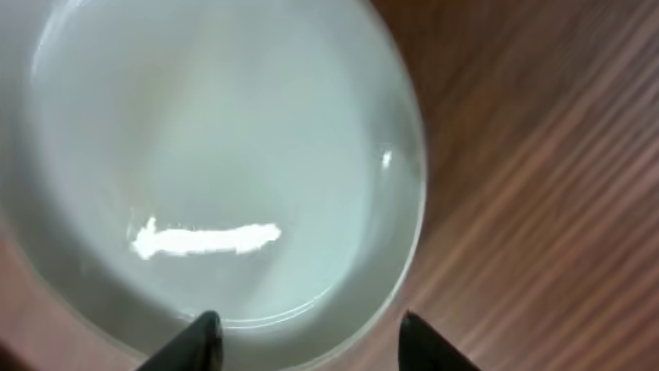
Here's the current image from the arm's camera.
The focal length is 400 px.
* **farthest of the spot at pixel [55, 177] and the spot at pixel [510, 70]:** spot at pixel [55, 177]
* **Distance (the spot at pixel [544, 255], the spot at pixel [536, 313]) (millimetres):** 24
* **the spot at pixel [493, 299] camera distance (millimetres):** 159
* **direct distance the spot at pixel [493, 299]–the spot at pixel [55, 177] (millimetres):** 216
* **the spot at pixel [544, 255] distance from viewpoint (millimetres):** 151
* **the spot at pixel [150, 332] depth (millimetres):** 204
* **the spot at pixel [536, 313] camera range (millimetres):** 156
